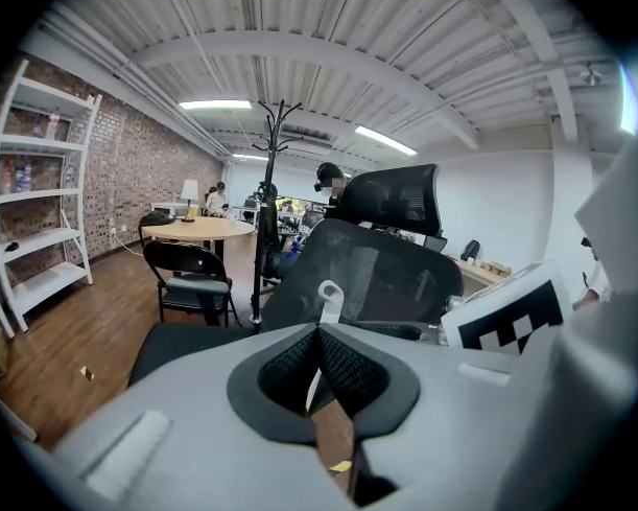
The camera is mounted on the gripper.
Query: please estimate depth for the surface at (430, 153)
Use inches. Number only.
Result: 108.9
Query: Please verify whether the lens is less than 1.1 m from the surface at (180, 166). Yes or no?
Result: no
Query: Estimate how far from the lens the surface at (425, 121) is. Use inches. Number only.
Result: 76.2
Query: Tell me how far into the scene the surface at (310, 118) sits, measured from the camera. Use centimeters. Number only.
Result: 250.9
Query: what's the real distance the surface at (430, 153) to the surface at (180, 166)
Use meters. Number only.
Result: 5.826
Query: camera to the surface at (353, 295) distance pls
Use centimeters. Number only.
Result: 35.6
